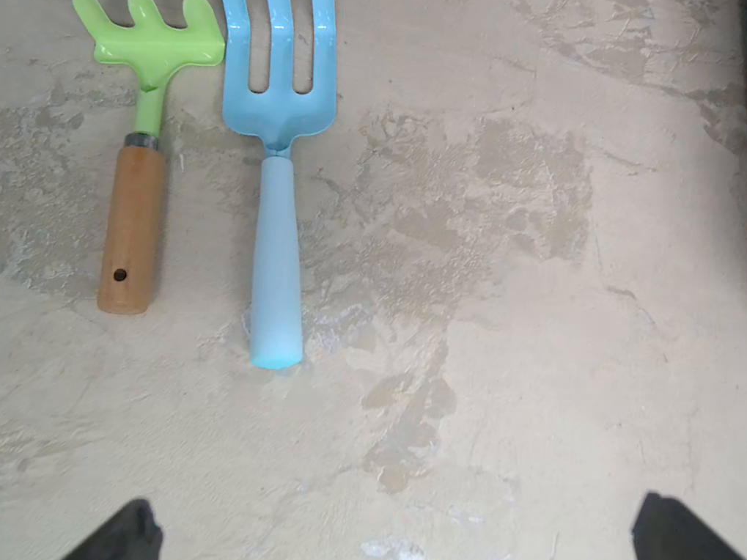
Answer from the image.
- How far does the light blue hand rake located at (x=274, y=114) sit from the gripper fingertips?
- About 23.3 centimetres.
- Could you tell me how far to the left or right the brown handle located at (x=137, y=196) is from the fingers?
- Left by 13.8 centimetres.
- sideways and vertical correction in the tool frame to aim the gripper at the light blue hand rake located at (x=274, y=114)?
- Left by 7.6 centimetres, then up by 2.5 centimetres.
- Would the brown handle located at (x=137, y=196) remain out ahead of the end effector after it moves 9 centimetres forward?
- Yes.
